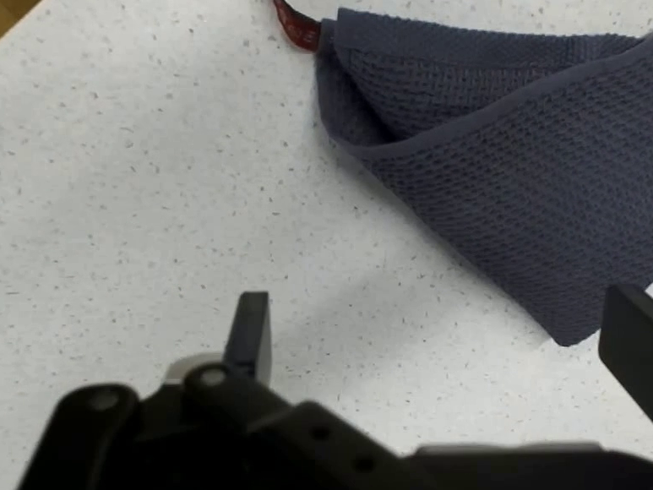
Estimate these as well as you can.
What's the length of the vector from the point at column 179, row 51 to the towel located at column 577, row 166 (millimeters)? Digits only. 204
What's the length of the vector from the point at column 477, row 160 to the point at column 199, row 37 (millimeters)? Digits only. 141
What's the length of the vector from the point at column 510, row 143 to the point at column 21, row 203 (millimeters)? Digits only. 242
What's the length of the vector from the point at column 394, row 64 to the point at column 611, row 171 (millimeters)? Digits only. 129
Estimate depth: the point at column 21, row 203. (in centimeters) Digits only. 30.6
